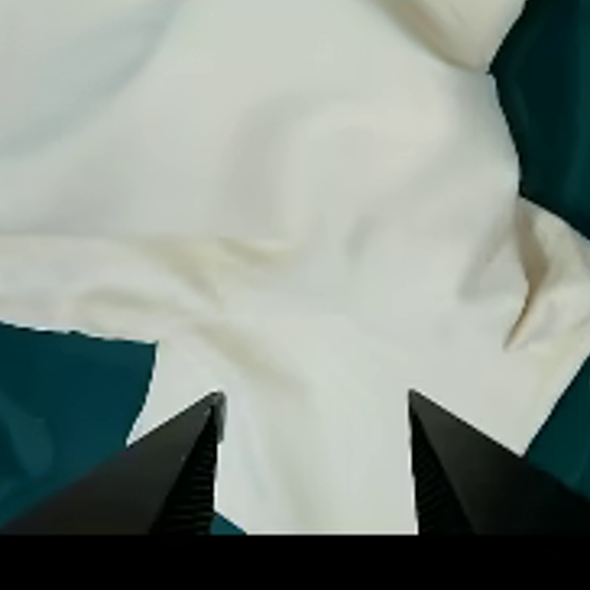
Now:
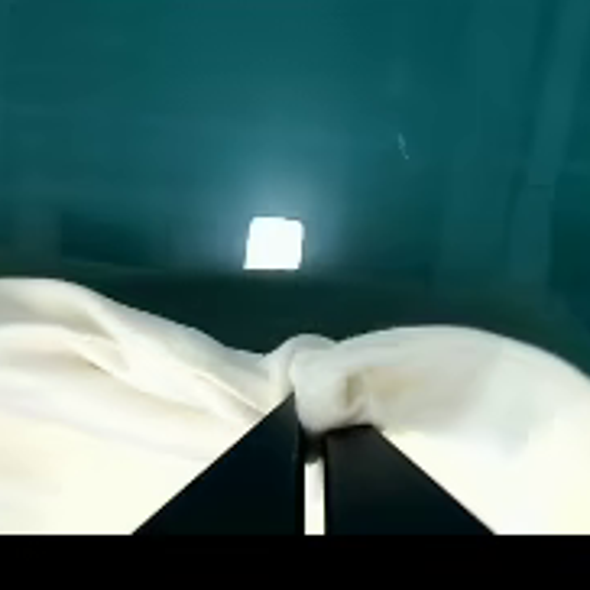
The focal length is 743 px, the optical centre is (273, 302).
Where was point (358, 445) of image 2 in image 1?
on the gripper
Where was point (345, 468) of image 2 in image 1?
on the gripper
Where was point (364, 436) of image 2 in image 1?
on the gripper
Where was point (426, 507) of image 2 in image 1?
on the gripper
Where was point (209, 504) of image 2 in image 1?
on the gripper
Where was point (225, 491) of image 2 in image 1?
on the gripper
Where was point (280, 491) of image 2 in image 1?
on the gripper
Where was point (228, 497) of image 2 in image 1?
on the gripper
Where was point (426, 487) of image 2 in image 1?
on the gripper
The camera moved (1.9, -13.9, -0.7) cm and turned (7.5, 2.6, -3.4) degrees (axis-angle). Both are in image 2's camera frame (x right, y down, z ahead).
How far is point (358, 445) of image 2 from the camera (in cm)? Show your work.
In image 1: it moves with the camera, so can't triangulate
Estimated depth ≈ 13.7 cm
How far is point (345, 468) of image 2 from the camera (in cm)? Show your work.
In image 1: it moves with the camera, so can't triangulate
Estimated depth ≈ 13.0 cm
